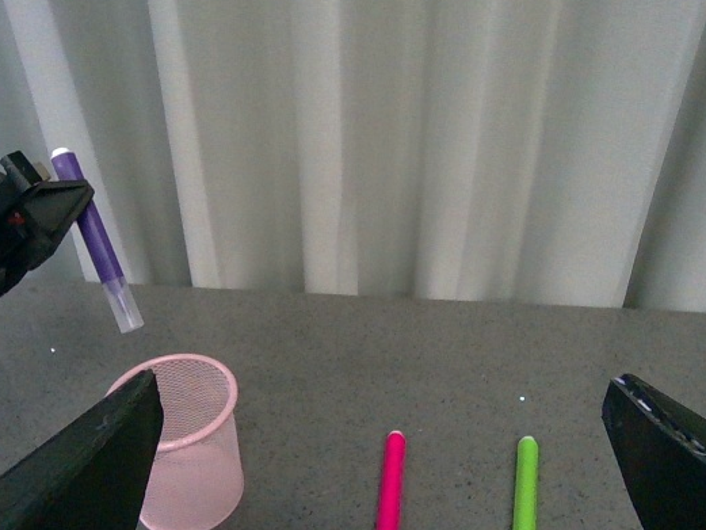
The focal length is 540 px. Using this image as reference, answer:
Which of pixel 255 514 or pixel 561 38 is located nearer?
pixel 255 514

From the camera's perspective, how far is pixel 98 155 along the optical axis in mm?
580

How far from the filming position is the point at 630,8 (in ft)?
1.605

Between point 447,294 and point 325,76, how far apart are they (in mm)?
293

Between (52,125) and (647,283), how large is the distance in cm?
70.6

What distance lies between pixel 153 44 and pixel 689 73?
0.518 m

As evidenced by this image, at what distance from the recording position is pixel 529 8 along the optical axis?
1.658 ft

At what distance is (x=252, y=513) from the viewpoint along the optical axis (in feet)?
1.290

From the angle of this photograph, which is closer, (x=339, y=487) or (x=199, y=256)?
(x=339, y=487)

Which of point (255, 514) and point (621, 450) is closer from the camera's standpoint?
point (621, 450)

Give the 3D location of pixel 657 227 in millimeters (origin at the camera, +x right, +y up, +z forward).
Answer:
(345, 43, 623)

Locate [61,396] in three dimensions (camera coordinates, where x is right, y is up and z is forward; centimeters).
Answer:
(-27.4, -12.4, 49.3)

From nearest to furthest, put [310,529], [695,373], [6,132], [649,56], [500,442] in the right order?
[310,529] < [500,442] < [649,56] < [695,373] < [6,132]

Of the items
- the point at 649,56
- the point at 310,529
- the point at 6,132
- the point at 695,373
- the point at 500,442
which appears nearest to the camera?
the point at 310,529

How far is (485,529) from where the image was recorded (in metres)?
0.386

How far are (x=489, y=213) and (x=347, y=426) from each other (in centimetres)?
28.9

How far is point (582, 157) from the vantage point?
571mm

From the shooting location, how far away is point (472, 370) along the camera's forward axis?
53.6 cm

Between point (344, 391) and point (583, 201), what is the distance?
0.329 metres

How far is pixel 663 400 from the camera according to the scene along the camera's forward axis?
0.090 m

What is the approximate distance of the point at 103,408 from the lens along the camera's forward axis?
8.4 centimetres

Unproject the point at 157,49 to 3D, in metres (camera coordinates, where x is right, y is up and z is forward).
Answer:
(-0.191, 0.211, 0.519)

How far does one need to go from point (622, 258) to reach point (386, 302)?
0.871 feet
